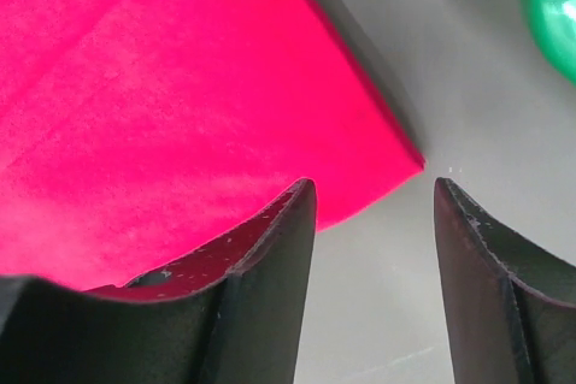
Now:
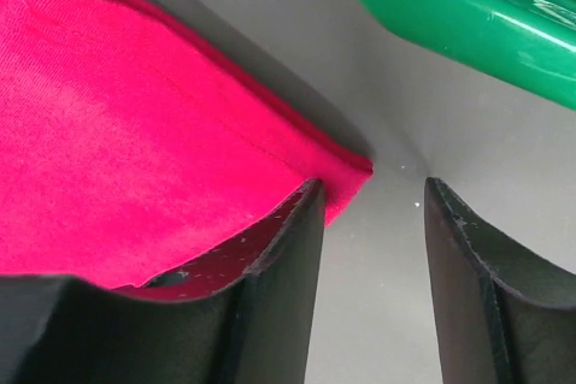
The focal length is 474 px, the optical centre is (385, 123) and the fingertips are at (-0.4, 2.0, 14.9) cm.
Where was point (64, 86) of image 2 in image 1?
[188, 18]
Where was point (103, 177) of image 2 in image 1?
[184, 109]
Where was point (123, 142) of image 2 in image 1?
[216, 80]
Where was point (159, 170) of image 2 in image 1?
[238, 115]
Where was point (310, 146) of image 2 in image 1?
[382, 132]
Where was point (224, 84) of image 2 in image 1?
[330, 57]
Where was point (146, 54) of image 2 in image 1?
[273, 13]
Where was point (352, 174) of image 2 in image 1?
[406, 167]
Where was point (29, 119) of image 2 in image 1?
[141, 39]
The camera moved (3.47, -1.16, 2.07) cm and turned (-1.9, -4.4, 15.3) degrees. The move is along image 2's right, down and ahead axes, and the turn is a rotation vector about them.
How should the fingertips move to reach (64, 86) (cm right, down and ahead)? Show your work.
In image 1: (188, 18)
Lens distortion: small
Corrected for the turn = (188, 18) rotated by (1.9, 4.4, -15.3) degrees = (206, 55)
Disparity in x = 206 - 64 = 142 px
Pixels from centre = 206 - 385 = -179 px
Depth = (focal length · move right - pixels from centre · move ahead) / disparity = (474 · 3.47 - (-179) · 2.07) / 142 = (1644.78 - (-370.53)) / 142 = 2015.31 / 142 = 14.2 cm
Right of the camera ≈ -9.8 cm
Down from the camera ≈ -1.1 cm
Offset = (right, down, depth) - fingertips = (-9.8, -1.1, 14.2) - (-0.4, 2.0, 14.9) = (-9.4, -3.1, -0.7) cm
Would the fingertips close on that exact spot? no
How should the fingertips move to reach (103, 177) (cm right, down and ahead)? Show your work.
In image 1: (184, 109)
Lens distortion: small
Corrected for the turn = (184, 109) rotated by (1.9, 4.4, -15.3) degrees = (227, 141)
Disparity in x = 227 - 103 = 124 px
Pixels from centre = 227 - 385 = -158 px
Depth = (focal length · move right - pixels from centre · move ahead) / disparity = (474 · 3.47 - (-158) · 2.07) / 124 = (1644.78 - (-327.06)) / 124 = 1971.84 / 124 = 15.9 cm
Right of the camera = (x - centre x) · depth / focal length = (103 - 385) · 15.9 / 474 = -9.5 cm
Down from the camera = (y - centre y) · depth / focal length = (177 - 123) · 15.9 / 474 = 1.8 cm
Offset = (right, down, depth) - fingertips = (-9.5, 1.8, 15.9) - (-0.4, 2.0, 14.9) = (-9.1, -0.2, 1.0) cm
Would the fingertips close on that exact spot? no
